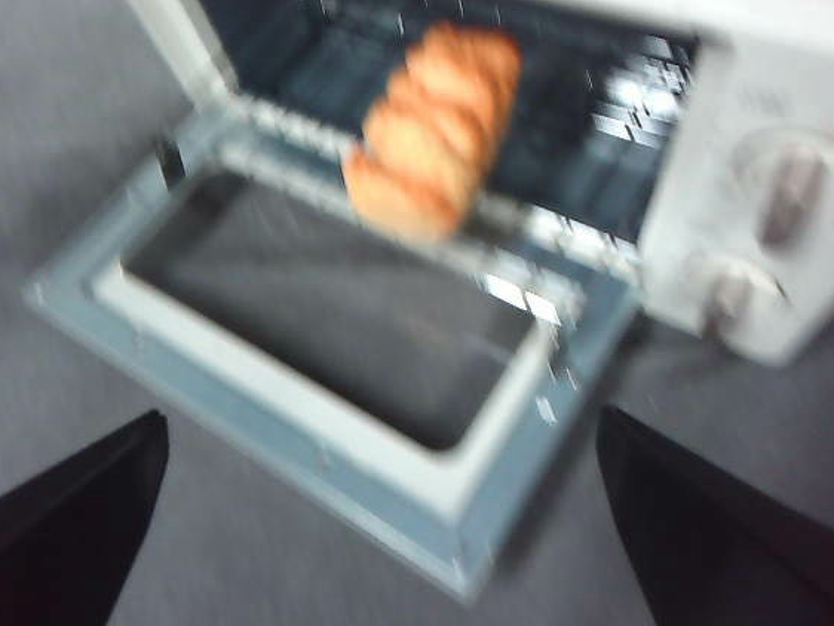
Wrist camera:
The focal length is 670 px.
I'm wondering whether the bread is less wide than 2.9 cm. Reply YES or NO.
NO

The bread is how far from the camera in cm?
28.4

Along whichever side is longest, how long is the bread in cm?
10.3

